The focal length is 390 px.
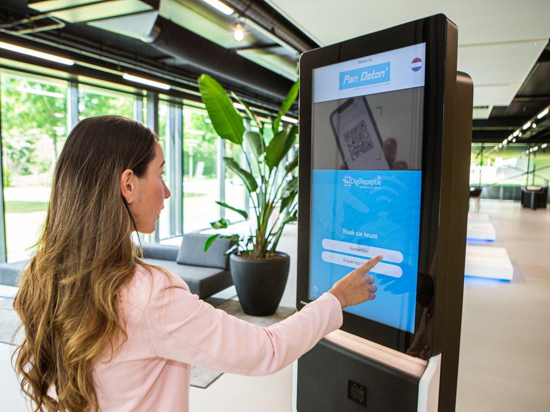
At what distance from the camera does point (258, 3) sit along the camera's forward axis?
373 cm

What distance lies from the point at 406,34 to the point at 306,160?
557 mm

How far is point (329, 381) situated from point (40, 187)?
19.8ft

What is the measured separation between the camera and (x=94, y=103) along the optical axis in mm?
6730

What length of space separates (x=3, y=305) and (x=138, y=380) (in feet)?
14.1

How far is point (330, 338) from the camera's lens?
1.51 metres

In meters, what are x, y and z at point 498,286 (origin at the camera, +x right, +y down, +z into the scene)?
(3.06, 1.11, 5.38)

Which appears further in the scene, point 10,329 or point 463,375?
point 10,329

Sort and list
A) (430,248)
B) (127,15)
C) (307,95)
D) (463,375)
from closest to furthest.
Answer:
(430,248) → (307,95) → (463,375) → (127,15)

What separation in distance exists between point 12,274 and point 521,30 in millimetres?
5665

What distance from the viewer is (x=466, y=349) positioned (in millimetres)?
3456

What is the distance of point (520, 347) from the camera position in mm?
3502

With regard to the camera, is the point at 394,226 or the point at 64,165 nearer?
the point at 64,165

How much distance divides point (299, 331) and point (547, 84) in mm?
11547

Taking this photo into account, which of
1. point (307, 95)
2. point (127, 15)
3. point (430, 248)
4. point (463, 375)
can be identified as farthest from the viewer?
point (127, 15)

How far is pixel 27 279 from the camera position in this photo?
1006 millimetres

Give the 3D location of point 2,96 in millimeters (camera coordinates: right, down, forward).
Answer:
(-3756, -1508, 5230)

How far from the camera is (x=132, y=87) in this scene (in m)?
6.92

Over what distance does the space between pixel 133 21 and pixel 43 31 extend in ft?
5.90

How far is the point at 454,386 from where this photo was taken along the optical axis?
1.40m

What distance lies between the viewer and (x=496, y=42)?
388 centimetres

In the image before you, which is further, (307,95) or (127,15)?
(127,15)

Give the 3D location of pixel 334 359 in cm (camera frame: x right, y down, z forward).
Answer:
(23, 58, 148)
